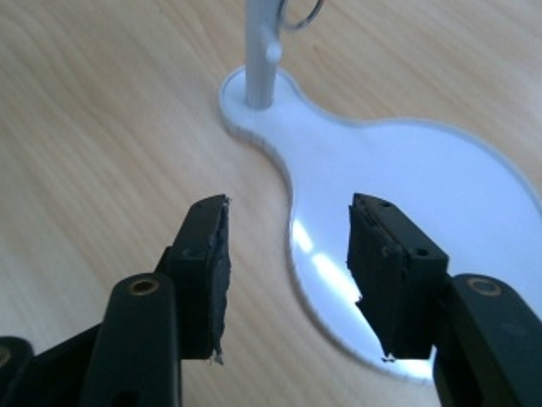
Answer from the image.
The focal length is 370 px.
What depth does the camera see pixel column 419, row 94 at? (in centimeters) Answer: 28.7 cm.
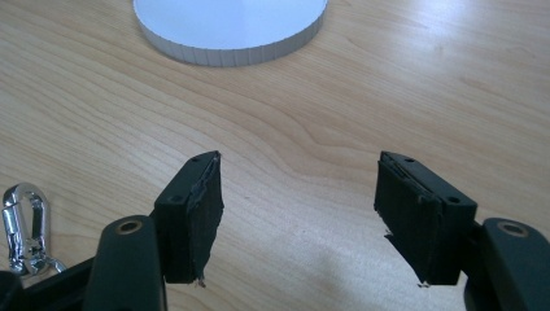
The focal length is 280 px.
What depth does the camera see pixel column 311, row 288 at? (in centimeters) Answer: 13.5 cm.
